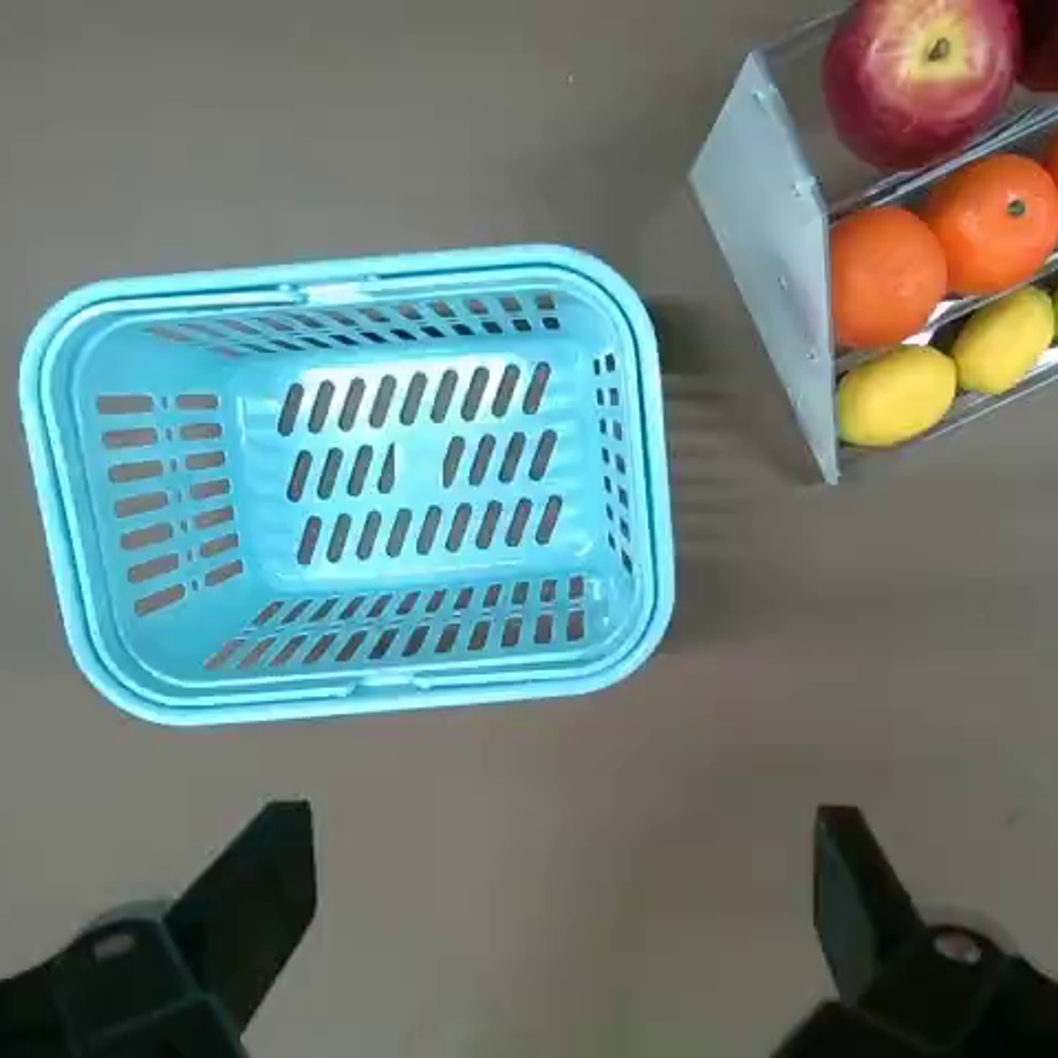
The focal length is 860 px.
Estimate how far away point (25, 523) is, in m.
0.612
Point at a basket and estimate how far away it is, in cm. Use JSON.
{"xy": [347, 276], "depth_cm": 42.1}
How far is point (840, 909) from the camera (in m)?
0.122
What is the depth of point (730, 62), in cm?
57.5
